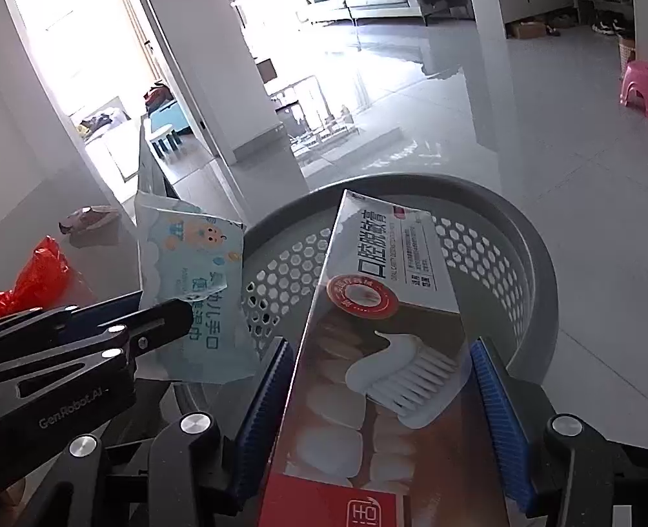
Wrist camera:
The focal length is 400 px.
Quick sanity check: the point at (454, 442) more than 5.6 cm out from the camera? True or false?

true

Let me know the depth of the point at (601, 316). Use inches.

Depth: 34.2 in.

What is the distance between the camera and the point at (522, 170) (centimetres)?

Maybe 143.5 cm.

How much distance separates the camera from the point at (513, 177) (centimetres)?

Its depth is about 142.5 cm.

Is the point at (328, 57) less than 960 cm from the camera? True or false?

true

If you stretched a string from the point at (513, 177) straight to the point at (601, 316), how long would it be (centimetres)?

About 74.4 cm, straight-line.

